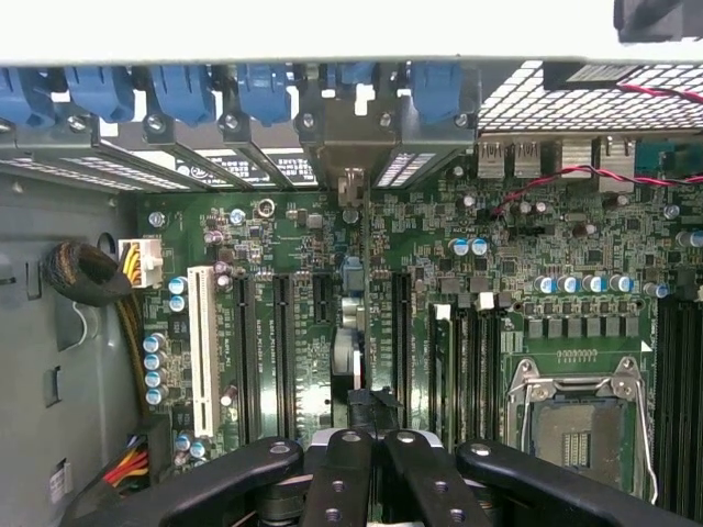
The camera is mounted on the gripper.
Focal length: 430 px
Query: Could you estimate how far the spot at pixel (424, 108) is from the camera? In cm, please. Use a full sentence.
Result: The distance from the camera to the spot at pixel (424, 108) is 10.6 centimeters.
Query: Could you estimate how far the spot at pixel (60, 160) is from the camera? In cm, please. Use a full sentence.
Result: The distance from the camera to the spot at pixel (60, 160) is 13.2 centimeters.
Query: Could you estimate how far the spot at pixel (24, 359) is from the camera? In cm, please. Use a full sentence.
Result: The distance from the camera to the spot at pixel (24, 359) is 15.3 centimeters.
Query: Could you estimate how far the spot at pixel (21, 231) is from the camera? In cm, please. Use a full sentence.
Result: The distance from the camera to the spot at pixel (21, 231) is 15.2 centimeters.
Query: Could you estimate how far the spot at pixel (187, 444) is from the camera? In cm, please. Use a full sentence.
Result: The distance from the camera to the spot at pixel (187, 444) is 22.3 centimeters.
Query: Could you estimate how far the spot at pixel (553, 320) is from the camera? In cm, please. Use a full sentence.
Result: The distance from the camera to the spot at pixel (553, 320) is 22.6 centimeters.
